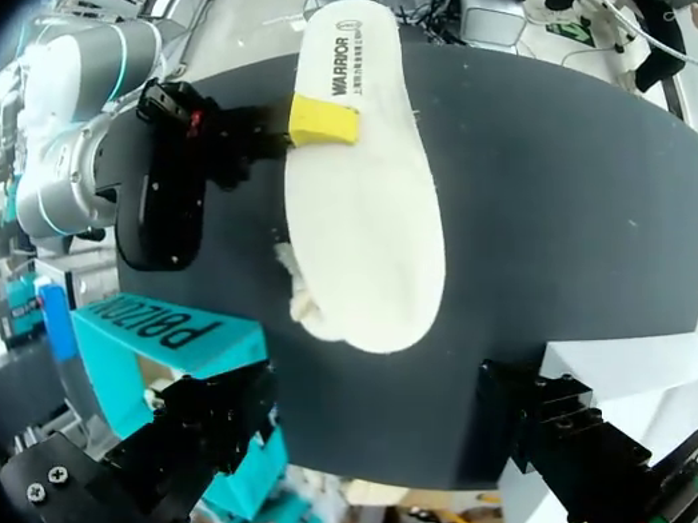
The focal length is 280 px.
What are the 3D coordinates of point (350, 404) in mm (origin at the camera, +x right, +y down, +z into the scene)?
(-1, 207, 371)

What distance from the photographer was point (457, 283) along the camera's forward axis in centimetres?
31.0

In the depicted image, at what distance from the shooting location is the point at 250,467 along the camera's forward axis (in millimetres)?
307

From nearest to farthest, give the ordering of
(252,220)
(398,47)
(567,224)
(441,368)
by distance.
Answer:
(398,47), (567,224), (441,368), (252,220)

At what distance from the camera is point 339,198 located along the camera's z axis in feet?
0.495

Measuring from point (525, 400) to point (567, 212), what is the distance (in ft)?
1.000

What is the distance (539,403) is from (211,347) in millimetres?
330

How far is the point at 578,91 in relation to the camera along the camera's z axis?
22.5 centimetres

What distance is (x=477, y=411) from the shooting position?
323mm

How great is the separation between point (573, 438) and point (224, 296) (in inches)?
16.99

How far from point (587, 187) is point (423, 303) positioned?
29.3cm

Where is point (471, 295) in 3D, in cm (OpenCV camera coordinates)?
(14.3, 4.0, 30.7)

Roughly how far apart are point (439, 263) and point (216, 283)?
0.357 m

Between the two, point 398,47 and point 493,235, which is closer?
point 398,47

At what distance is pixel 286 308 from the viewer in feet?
1.220

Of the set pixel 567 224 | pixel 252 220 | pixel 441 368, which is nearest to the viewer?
pixel 567 224

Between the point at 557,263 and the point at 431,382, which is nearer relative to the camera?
the point at 557,263

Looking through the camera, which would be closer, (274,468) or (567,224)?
(567,224)

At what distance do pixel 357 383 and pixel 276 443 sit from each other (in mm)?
195

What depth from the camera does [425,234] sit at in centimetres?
14.8

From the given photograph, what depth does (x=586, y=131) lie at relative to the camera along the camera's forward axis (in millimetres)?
233

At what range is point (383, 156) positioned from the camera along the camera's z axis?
148 millimetres

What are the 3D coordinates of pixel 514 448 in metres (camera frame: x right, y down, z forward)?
(0.049, 0.057, 0.060)
